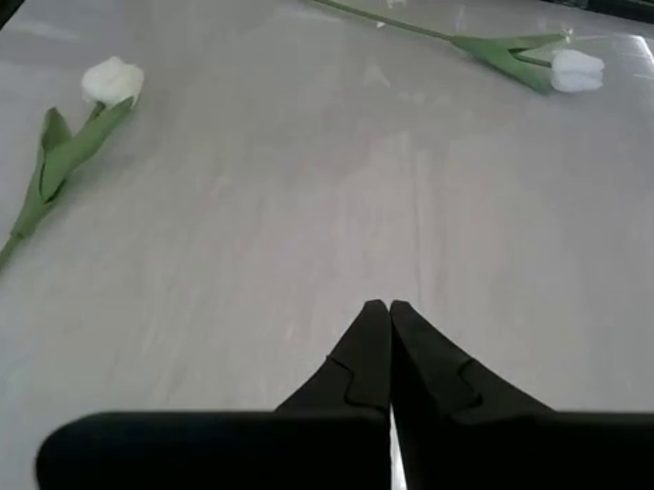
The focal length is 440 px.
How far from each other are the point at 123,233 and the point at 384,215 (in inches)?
6.32

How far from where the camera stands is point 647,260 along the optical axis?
11.70 inches

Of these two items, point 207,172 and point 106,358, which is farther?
point 207,172

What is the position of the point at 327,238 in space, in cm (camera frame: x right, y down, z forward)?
(0.1, -0.4, 27.7)

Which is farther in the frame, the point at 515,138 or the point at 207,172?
the point at 515,138

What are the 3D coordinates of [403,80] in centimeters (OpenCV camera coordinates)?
(6.4, -13.6, 36.2)

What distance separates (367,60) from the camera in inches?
14.52

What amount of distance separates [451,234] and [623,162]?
0.178 metres

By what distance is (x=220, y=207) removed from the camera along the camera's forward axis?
27.9 centimetres

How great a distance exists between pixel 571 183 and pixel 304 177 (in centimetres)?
20.3

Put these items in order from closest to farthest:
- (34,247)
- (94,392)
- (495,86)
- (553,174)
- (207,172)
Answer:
(94,392)
(34,247)
(207,172)
(553,174)
(495,86)

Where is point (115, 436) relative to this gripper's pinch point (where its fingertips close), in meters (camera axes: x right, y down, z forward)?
(-0.032, -0.004, -0.074)

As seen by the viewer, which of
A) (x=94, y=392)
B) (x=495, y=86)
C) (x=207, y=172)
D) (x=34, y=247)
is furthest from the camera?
(x=495, y=86)

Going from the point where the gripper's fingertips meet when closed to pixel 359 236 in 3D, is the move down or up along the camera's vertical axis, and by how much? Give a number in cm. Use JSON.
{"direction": "up", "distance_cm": 2.5}

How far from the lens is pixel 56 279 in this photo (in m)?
0.244

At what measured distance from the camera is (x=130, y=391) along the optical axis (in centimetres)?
22.0

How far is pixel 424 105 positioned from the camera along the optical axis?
34.9 cm

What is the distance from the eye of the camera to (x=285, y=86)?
34.1 cm

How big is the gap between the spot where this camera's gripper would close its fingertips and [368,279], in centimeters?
15.7

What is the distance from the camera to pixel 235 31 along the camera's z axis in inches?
14.46

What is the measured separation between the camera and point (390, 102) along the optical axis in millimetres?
346

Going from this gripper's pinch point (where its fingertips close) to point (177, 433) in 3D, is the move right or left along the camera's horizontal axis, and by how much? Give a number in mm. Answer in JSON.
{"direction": "left", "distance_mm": 27}

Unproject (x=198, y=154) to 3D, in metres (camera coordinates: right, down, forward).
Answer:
(-0.086, -0.061, 0.298)

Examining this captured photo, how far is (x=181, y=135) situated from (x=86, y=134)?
0.058 m

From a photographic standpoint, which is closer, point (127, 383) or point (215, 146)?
point (127, 383)

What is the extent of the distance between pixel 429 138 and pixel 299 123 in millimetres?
99

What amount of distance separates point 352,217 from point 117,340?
0.152m
